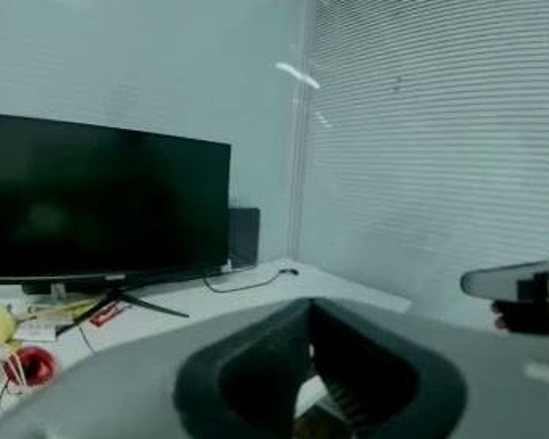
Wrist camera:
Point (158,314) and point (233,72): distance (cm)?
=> Roughly 79.0 cm
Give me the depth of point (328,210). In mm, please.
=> Roughly 928 mm
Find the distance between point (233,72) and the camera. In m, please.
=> Roughly 0.751 m
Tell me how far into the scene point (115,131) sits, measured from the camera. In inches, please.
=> Roughly 18.1 in
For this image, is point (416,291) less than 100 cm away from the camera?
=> Yes
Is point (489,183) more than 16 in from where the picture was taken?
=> Yes
